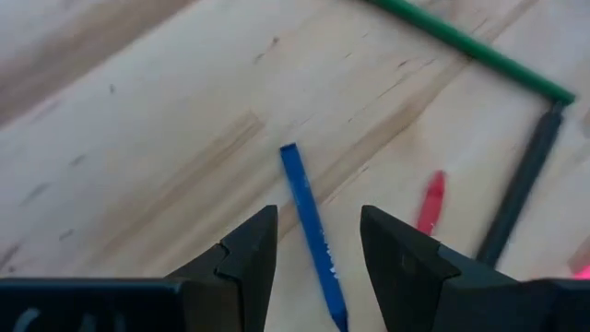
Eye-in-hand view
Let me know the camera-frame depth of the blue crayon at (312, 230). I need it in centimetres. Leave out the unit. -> 13.2
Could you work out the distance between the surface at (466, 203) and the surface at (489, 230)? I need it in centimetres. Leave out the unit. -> 2.1
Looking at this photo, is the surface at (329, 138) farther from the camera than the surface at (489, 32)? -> No
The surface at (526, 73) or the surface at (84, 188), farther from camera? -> surface at (526, 73)
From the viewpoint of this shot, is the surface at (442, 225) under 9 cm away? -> No
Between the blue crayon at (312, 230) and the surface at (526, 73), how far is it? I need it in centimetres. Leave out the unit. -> 14.1
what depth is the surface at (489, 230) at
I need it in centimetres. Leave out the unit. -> 15.5
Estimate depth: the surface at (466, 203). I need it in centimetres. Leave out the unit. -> 15.2
